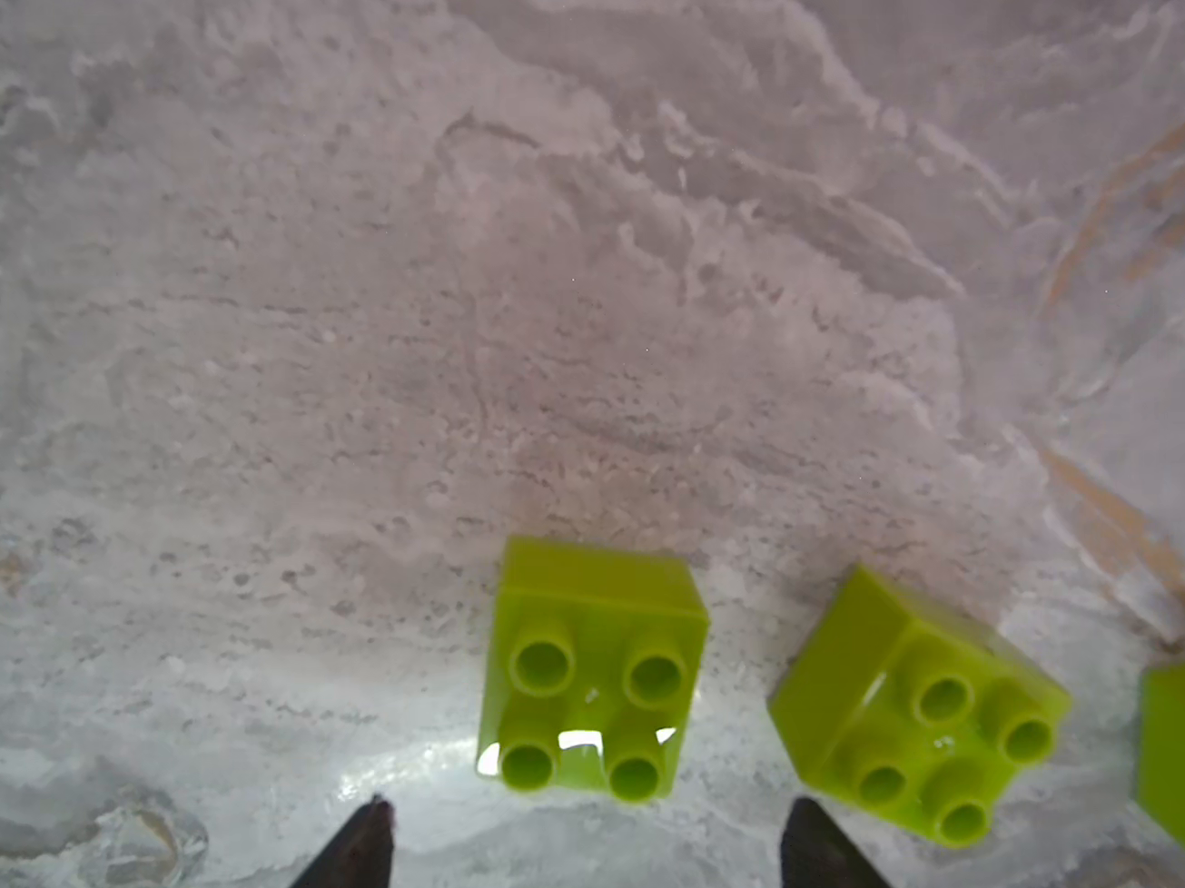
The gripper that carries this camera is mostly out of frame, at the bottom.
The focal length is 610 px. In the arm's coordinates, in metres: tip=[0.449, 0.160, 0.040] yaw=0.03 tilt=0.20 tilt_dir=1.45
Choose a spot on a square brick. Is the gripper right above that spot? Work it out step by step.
Square brick: pixel (592, 667)
Going straight down, the gripper lands at: (578, 734)
Gap right in the image ≈ 0.002 m
Gap up in the image ≈ 0.027 m
Image right, in the arm's axes = (cos(yaw), sin(yaw)) = (cos(0.03), sin(0.03)) = (1.000, 0.030)
Image up, in the arm's axes = (-sin(yaw), cos(yaw)) = (-0.030, 1.000)
Move = gap right * image right + gap up * image up = 0.002 * (1.000, 0.030) + 0.027 * (-0.030, 1.000) = (0.001, 0.027) m
New position = tip + move = (0.449, 0.160) + (0.001, 0.027) = (0.450, 0.187) m
Length of the move = sqrt(0.001^2 + 0.027^2) = 0.027 m
Lined up (within 0.02 m)? 0.027 >= 0.02, so no
